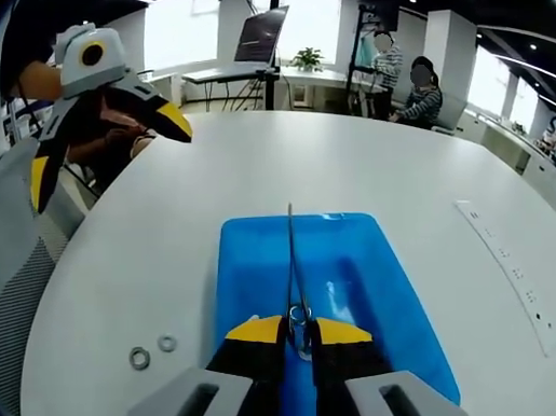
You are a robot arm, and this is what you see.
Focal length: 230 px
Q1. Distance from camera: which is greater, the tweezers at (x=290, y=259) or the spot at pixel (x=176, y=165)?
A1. The spot at pixel (x=176, y=165).

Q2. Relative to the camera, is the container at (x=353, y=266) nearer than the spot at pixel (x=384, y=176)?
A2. Yep.

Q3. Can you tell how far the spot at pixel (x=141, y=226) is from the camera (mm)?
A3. About 236 millimetres.

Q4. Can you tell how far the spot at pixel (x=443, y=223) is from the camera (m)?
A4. About 0.253 metres.

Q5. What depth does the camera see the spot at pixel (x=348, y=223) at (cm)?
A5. About 18.2 centimetres.

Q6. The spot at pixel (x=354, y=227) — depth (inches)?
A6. About 7.2 inches.

